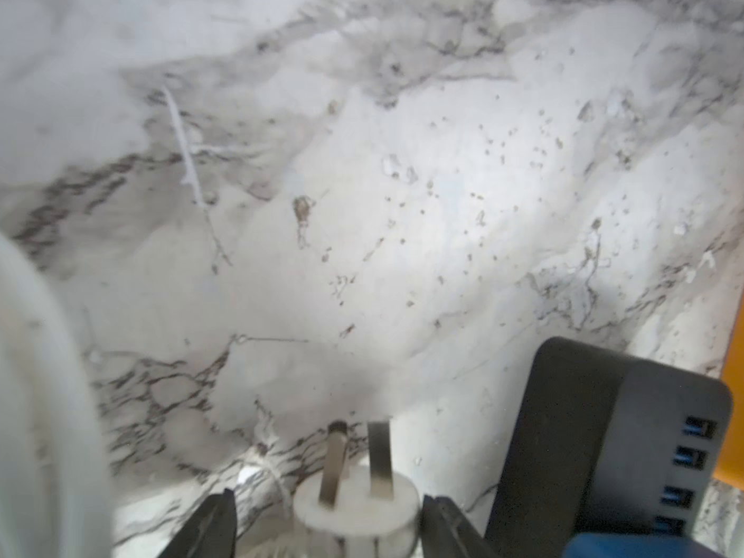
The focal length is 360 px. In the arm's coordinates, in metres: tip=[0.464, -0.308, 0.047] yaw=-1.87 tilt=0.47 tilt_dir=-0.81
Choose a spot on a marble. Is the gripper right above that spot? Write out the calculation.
Marble: at (362, 235)
Where the gripper would land: (325, 512)
Error right in the image ~ 0.016 m
Error up in the image ~ 0.072 m
Image right, in the arm's axes = (cos(yaw), sin(yaw)) = (cos(-1.87), sin(-1.87)) = (-0.295, -0.956)
Image up, in the arm's axes = (-sin(yaw), cos(yaw)) = (0.956, -0.295)
Move = error right * image right + error up * image up = 0.016 * (-0.295, -0.956) + 0.072 * (0.956, -0.295) = (0.064, -0.037) m
Target = tip + move = (0.464, -0.308) + (0.064, -0.037) = (0.528, -0.345) m
Distance to move = sqrt(0.064**2 + (-0.037)**2) = 0.074 m
Lined up (within 0.02 m)? 0.074 >= 0.02, so no
